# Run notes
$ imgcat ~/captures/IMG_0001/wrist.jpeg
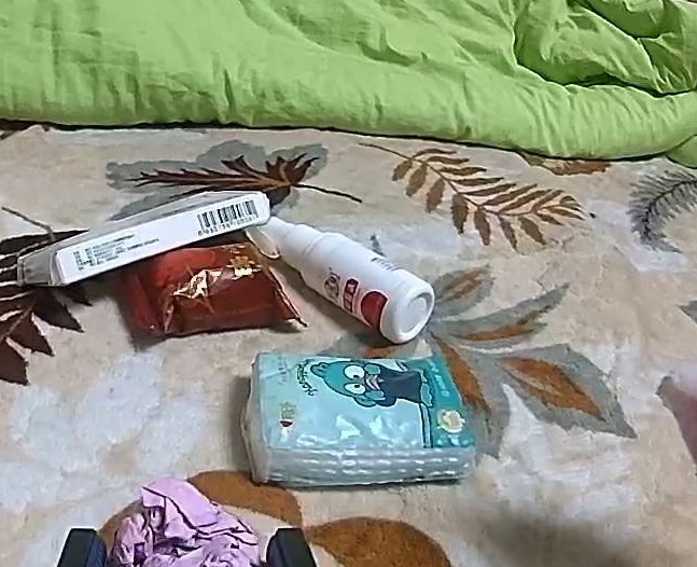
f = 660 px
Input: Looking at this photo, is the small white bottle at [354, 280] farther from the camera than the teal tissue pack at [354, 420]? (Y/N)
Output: Y
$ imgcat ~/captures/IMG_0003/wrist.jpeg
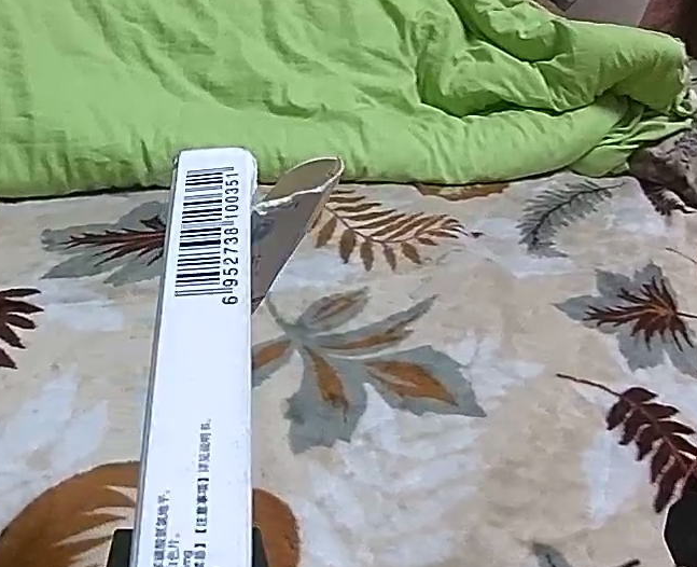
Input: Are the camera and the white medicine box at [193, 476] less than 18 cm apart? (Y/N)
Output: Y
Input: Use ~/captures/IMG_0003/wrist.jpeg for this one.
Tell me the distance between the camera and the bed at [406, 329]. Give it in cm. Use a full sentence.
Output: The camera's distance to the bed at [406, 329] comes out to 39.5 cm.
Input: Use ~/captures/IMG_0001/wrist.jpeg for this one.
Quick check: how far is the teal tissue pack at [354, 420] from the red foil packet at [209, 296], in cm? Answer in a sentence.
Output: Taking depth into account, the teal tissue pack at [354, 420] and the red foil packet at [209, 296] are 8.9 cm apart.
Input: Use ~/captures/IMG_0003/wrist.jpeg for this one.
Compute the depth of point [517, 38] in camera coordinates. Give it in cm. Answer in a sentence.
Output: Seen from the camera, point [517, 38] lies at a depth of 72.7 cm.
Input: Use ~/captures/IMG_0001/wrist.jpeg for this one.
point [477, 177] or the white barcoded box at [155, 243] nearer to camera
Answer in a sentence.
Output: Of the two, point [477, 177] and the white barcoded box at [155, 243], the one nearest the camera is the white barcoded box at [155, 243].
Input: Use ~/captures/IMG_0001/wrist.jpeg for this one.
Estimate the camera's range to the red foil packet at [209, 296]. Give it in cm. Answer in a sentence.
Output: The red foil packet at [209, 296] lies at roughly 26.8 cm from the camera.
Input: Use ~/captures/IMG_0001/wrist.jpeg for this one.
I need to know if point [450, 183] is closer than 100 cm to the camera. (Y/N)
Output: Y
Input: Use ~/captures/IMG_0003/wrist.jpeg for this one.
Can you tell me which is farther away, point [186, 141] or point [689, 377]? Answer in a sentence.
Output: Of point [186, 141] and point [689, 377], the more remote from the camera is point [186, 141].
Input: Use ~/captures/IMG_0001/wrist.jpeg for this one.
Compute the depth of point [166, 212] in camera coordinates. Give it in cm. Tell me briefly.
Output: The depth of point [166, 212] is 29.8 cm.
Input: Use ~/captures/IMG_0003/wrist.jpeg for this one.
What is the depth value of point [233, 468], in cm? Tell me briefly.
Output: Looking through the camera, point [233, 468] is about 7.9 cm away.
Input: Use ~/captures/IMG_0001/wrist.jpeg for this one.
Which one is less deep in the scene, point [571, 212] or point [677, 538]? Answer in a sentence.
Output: In the comparison between point [571, 212] and point [677, 538], the closer to the camera is point [677, 538].
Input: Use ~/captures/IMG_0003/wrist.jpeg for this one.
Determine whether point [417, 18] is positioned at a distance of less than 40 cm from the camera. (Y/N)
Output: N
